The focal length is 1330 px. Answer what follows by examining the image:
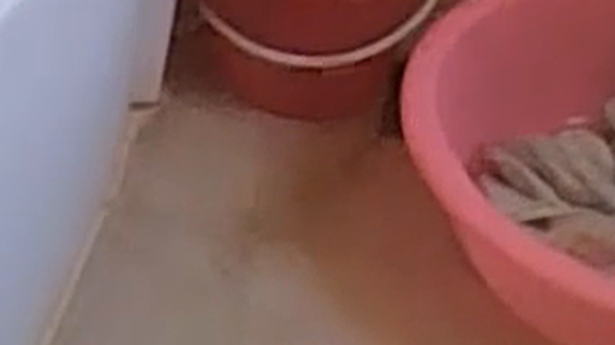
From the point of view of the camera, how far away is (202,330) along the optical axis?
0.958m

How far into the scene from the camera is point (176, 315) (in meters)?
0.972

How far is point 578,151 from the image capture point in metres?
1.017

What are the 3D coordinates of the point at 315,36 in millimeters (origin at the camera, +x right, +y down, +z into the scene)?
(7, -108, 1052)

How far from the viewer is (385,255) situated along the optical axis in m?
0.993

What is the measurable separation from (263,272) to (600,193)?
0.256m

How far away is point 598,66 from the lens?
108.6cm

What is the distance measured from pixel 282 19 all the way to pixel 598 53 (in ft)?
0.850

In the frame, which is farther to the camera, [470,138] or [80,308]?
[470,138]

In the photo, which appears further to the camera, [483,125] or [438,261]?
[483,125]

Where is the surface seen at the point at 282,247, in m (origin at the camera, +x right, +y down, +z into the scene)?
(-0.020, 0.058, 1.017)

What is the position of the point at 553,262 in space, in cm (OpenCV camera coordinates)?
(15.0, 5.5, 82.4)

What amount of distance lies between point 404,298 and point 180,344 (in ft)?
0.537

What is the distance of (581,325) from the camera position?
0.845 metres

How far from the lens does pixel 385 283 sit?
38.28 inches

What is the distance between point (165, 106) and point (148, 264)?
173mm

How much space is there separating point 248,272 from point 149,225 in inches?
3.58

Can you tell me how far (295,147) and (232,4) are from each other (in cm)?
13.5

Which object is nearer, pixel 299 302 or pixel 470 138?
pixel 299 302

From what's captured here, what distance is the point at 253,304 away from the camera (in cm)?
97.4

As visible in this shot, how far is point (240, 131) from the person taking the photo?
44.07 inches
